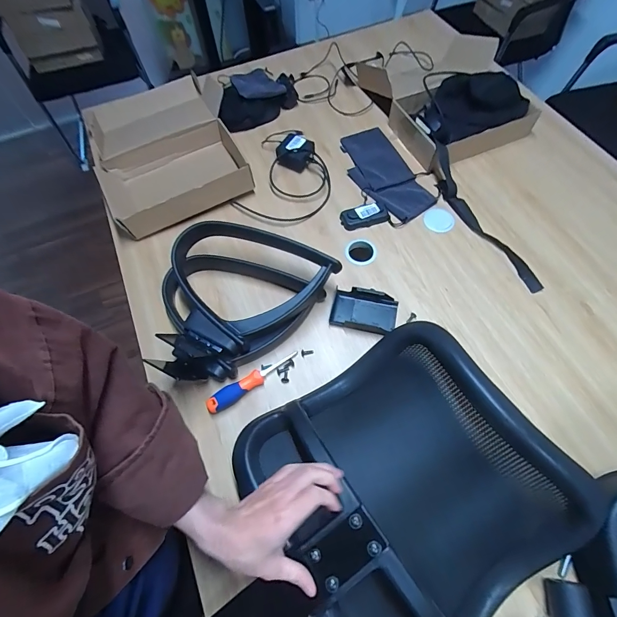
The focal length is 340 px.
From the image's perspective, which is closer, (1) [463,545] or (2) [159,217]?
(1) [463,545]

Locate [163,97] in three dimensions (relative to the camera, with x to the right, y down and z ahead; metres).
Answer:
(-0.422, -0.613, 0.988)

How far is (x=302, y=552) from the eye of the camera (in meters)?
0.42

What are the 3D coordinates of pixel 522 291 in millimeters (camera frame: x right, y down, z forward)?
(443, -36, 702)

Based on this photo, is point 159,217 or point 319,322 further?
point 159,217

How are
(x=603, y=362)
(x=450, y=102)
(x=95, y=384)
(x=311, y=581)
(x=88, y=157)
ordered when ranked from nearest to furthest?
1. (x=95, y=384)
2. (x=311, y=581)
3. (x=603, y=362)
4. (x=450, y=102)
5. (x=88, y=157)

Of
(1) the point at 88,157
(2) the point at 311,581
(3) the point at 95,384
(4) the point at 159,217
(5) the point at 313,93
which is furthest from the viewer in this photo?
(1) the point at 88,157

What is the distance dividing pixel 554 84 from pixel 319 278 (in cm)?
206.8

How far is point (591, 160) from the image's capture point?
32.23 inches

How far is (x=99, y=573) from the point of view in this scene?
329 mm

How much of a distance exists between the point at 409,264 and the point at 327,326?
22.8 centimetres

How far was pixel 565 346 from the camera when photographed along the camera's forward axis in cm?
64.1

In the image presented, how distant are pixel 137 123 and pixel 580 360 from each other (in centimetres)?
129.0

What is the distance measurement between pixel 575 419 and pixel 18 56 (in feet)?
8.38

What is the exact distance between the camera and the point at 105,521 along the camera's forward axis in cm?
35.5

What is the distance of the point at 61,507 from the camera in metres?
0.25

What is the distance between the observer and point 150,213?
0.77 meters

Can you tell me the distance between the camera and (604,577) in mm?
458

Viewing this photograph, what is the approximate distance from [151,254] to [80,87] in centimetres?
167.3

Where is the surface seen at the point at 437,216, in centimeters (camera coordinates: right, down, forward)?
(30.1, -21.4, 79.0)

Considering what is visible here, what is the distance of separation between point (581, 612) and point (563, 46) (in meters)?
2.31

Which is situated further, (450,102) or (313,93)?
(313,93)

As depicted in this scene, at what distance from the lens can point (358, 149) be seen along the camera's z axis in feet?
2.98
